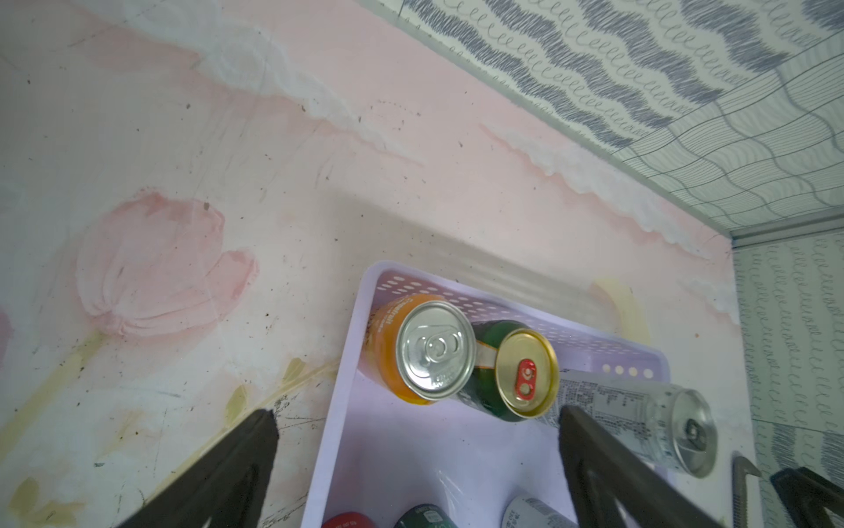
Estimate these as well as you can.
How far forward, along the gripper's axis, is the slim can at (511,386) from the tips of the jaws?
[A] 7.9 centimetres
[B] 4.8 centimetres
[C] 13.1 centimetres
A
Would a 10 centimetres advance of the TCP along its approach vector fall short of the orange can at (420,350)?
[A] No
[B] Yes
A
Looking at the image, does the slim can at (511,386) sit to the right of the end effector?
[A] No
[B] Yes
B
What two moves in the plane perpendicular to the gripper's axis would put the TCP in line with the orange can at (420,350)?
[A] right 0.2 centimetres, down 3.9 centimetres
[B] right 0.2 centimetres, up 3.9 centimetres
A
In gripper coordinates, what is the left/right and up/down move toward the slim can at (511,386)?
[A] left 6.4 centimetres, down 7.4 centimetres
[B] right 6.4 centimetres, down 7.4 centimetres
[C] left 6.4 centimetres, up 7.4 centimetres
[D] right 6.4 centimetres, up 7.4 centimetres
B
